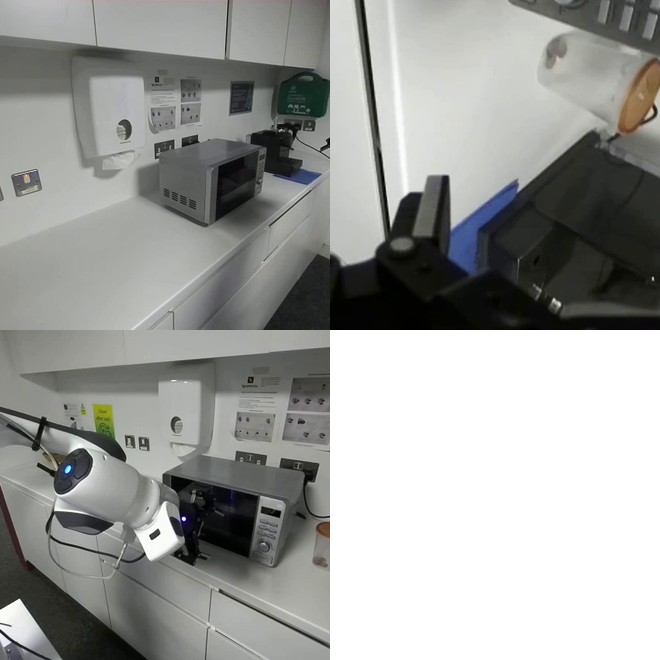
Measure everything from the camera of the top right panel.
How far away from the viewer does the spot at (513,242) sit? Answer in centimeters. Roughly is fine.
Its depth is about 75cm.

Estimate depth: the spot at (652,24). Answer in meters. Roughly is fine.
0.43m or so.

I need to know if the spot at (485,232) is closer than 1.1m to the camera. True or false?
True

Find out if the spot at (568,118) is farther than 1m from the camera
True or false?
False

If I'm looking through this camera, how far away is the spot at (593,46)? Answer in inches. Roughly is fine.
It's about 25in away.

